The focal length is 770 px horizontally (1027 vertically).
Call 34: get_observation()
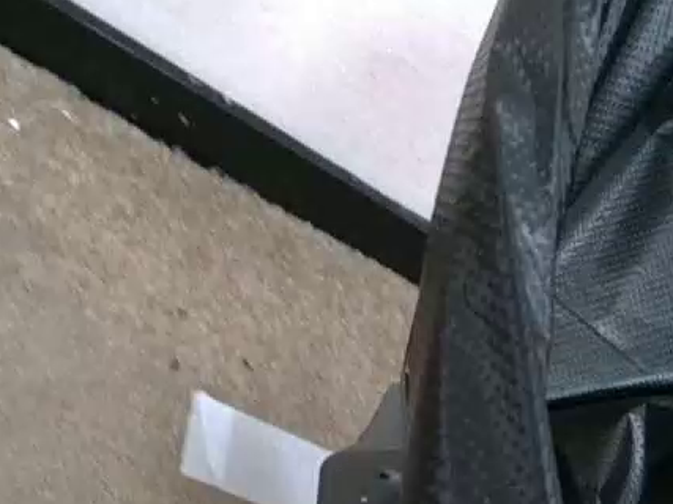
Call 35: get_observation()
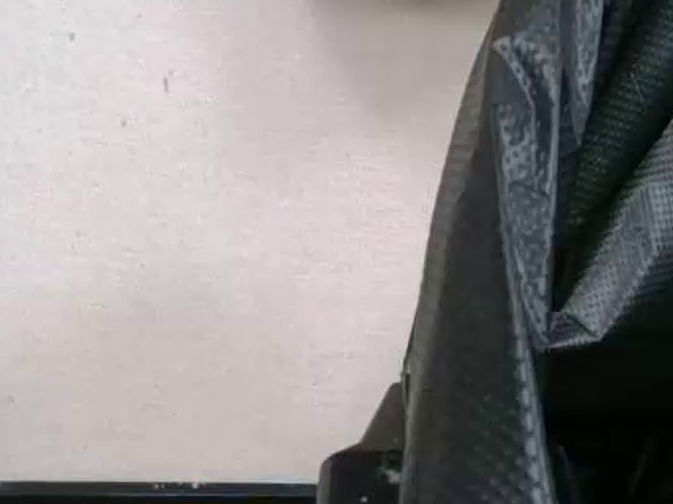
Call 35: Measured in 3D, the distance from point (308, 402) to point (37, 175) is 0.215 m.
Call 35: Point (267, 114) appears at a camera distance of 0.473 m.
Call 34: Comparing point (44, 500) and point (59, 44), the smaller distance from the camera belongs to point (44, 500).
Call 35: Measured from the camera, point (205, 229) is 0.499 m away.
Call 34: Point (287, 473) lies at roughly 0.558 m from the camera.
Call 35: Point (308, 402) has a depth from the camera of 0.561 m.
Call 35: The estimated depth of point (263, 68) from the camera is 0.462 m.
